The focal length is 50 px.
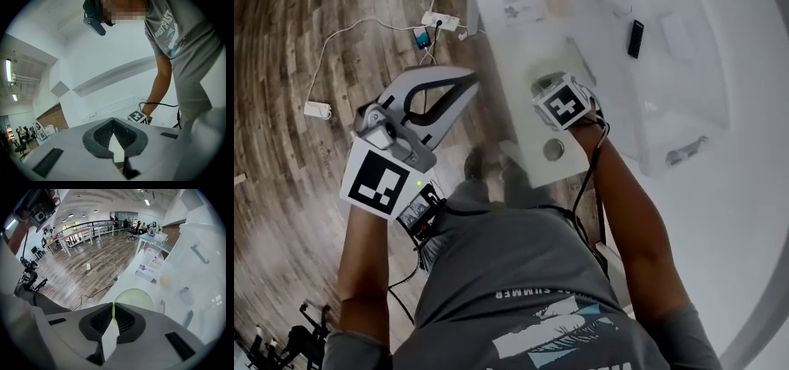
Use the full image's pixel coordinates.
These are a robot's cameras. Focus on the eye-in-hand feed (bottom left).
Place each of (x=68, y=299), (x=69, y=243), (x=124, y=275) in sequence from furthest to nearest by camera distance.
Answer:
(x=69, y=243)
(x=68, y=299)
(x=124, y=275)

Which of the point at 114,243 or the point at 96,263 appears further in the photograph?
the point at 114,243

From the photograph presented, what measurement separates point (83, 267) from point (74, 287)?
0.621 metres

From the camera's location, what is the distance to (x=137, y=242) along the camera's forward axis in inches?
96.19

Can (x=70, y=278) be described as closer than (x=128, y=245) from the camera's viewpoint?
Yes

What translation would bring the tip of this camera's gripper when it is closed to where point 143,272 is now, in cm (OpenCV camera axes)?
(14.8, -7.9, 12.1)

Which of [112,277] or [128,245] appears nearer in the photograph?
[112,277]

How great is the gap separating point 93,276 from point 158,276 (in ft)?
3.982

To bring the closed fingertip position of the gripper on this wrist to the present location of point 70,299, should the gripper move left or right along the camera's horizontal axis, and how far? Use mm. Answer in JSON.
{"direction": "left", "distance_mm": 888}

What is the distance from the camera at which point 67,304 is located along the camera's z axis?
0.843 meters

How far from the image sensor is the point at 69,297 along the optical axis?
92.1cm

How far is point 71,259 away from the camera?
62.61 inches

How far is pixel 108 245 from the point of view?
2.091 metres

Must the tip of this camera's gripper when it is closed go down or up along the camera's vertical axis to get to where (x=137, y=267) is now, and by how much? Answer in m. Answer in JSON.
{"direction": "up", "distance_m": 0.114}

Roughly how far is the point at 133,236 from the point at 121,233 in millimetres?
1376

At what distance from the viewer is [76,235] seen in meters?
2.104

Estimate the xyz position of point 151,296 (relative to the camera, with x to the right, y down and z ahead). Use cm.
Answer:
(16.4, 8.0, 19.4)

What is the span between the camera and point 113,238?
2.617 m

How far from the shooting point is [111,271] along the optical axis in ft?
4.258

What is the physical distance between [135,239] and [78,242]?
3.369m

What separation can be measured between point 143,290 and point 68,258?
249.1 centimetres

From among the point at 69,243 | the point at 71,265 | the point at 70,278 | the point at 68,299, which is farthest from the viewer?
the point at 69,243

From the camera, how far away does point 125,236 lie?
289.2 centimetres

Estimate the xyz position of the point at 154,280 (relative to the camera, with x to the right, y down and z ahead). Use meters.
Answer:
(0.216, 0.016, 0.235)

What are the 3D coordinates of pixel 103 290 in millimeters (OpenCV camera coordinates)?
(-201, 252, 1040)

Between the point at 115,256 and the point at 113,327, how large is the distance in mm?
1755

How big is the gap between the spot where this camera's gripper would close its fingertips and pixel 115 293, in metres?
0.101
